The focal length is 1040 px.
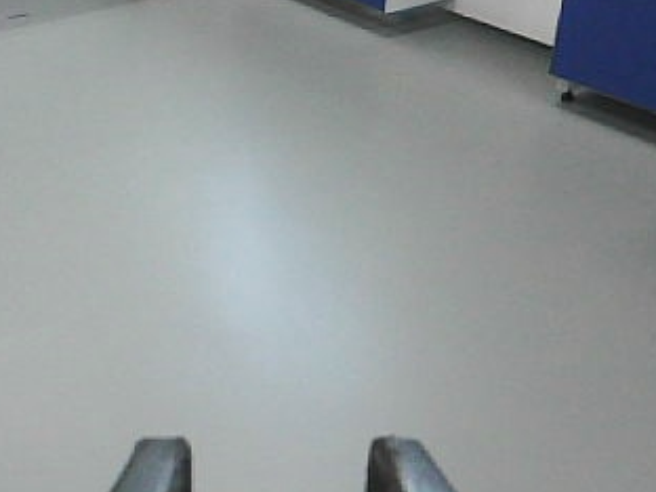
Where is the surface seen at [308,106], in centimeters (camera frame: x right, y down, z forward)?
(-5.7, -39.1, 289.8)

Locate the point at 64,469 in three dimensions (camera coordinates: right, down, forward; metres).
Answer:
(-0.402, 0.342, 1.559)

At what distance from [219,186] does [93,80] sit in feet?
2.490

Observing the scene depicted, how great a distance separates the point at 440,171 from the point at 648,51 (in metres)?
0.632

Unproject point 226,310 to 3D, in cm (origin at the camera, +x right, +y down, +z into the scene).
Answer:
(-19.5, 12.3, 196.6)

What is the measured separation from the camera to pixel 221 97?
2.908m

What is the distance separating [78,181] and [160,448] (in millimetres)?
2373

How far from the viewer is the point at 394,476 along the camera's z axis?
0.352ft

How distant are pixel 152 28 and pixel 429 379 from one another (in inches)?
78.55

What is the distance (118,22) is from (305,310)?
5.986 feet

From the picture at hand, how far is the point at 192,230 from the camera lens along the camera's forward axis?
7.322ft

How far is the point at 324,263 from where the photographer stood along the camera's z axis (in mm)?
2143

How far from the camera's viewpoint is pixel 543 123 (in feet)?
9.427

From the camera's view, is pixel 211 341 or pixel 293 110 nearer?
pixel 211 341

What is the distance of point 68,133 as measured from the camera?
2.638 metres

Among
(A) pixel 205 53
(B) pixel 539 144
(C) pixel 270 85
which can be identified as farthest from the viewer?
(A) pixel 205 53

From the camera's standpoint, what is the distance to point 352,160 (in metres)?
2.599

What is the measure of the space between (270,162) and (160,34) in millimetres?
1019

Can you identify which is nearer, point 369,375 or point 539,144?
point 369,375

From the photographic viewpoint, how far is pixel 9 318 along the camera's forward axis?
190.0 cm

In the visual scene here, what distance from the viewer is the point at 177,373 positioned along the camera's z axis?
1789 mm

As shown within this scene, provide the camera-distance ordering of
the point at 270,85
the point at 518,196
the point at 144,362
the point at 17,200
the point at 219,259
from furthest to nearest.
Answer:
the point at 270,85 → the point at 518,196 → the point at 17,200 → the point at 219,259 → the point at 144,362

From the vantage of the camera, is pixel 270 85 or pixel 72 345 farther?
pixel 270 85
